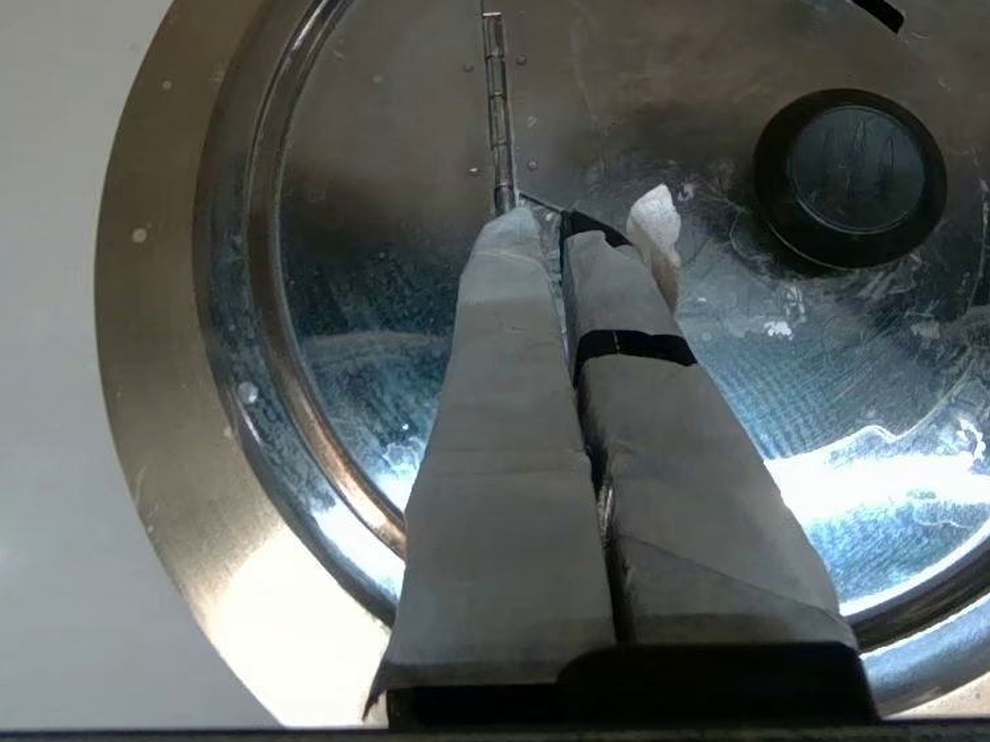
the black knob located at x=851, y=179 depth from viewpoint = 18.7 cm.
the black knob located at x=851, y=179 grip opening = 4.1 cm.
